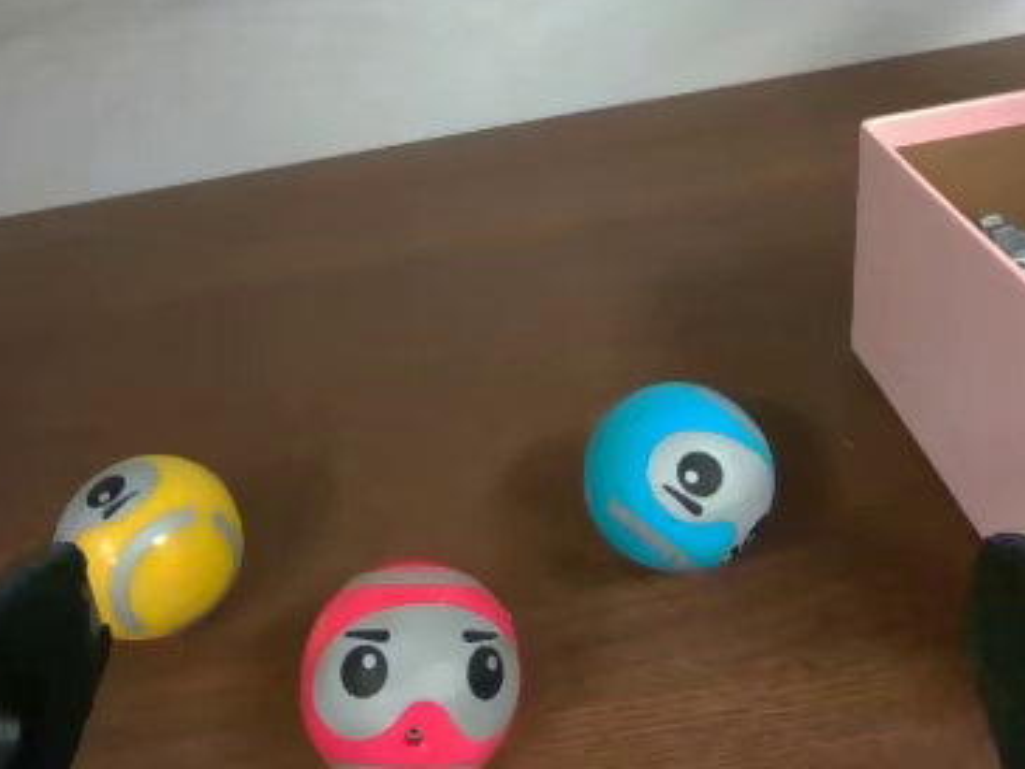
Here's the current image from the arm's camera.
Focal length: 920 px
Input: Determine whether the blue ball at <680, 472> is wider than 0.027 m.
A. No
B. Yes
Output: B
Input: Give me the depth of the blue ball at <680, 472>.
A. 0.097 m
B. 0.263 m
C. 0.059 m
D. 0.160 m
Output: B
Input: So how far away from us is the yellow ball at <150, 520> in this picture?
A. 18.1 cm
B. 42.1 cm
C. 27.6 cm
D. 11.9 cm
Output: C
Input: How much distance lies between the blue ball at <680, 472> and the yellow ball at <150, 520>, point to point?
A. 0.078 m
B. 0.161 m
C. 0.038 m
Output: B
